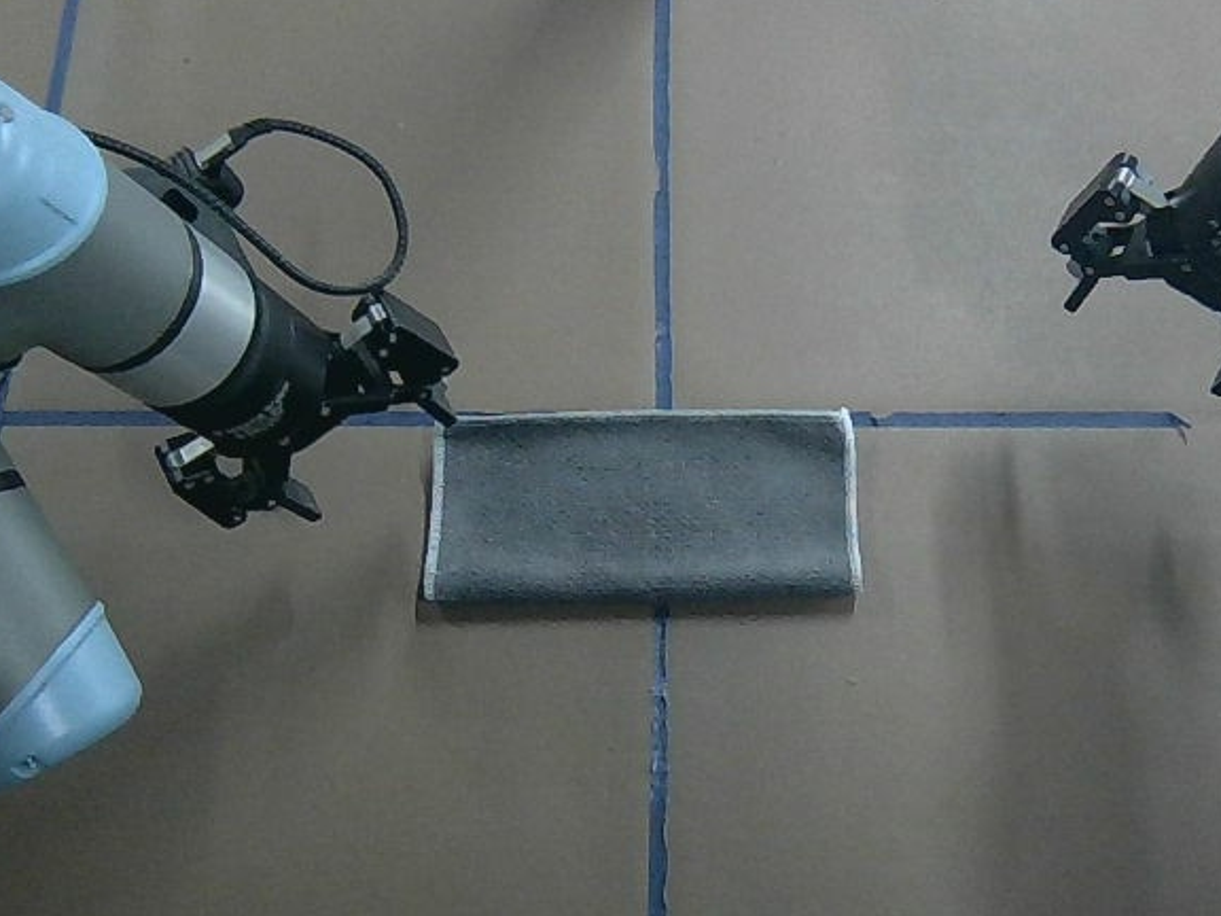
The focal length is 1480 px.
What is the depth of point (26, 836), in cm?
80.1
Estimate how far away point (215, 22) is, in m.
0.997
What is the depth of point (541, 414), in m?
0.887
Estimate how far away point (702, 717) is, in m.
0.829
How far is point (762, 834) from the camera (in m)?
0.809
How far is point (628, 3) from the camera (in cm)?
101.3
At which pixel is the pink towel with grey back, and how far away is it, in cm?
(524, 503), 86.7 cm
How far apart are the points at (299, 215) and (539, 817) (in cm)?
42.0
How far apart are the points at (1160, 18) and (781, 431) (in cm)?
41.5
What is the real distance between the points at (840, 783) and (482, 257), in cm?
40.0
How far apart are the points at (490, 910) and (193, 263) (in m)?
0.369
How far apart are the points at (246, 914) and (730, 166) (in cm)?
55.0
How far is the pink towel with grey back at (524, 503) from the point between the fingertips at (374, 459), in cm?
9.5
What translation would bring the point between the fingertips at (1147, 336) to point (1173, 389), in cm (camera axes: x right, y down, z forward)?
4.2, 1.7, 8.6
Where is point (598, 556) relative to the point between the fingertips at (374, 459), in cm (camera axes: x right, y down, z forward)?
12.1, 5.3, 3.8
